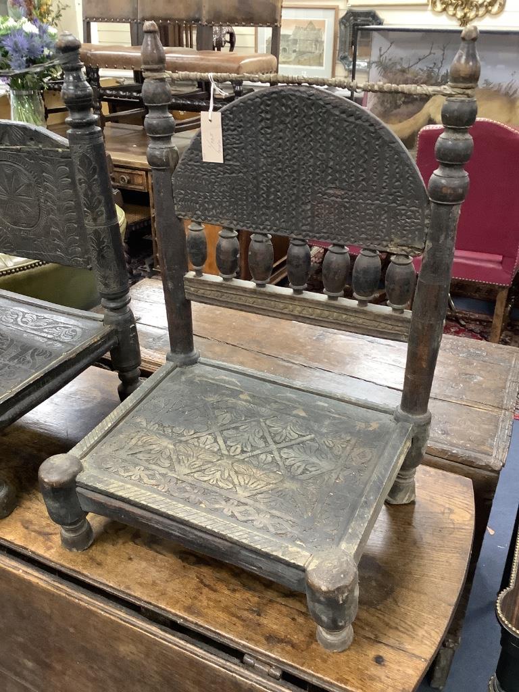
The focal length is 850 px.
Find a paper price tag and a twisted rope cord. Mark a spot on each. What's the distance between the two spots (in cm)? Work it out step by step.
Paper price tag: pixel (211, 137), depth ≈ 116.5 cm
Twisted rope cord: pixel (319, 82), depth ≈ 111.8 cm
Difference in the image plane ≈ 15.6 cm
Depth difference = 116.5 − 111.8 = 4.7 cm
Total distance = √(difference in the image plane² + depth difference²) = √(15.6² + 4.7²) = 16.3 cm
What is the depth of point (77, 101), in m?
1.301
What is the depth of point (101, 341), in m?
1.439
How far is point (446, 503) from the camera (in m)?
1.319
